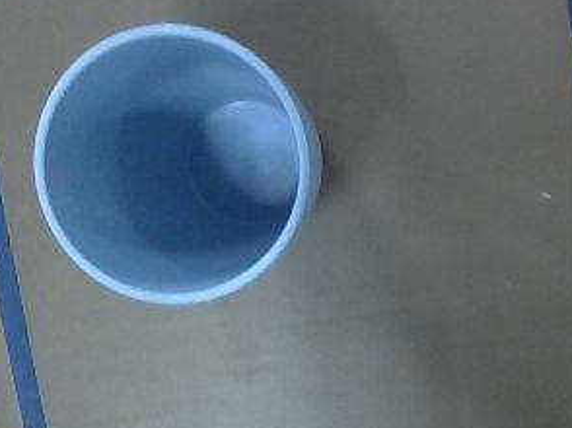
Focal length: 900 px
what is distance of the surface at x=374, y=405 to the camera
Answer: approx. 13.2 inches
depth of the surface at x=10, y=189
Answer: approx. 14.1 inches
Work out how far the surface at x=454, y=209 is from the camera's viewpoint.
Answer: approx. 12.9 inches
Camera distance of the surface at x=500, y=405?
Answer: approx. 13.0 inches
depth from camera for the surface at x=506, y=403
Answer: approx. 12.9 inches
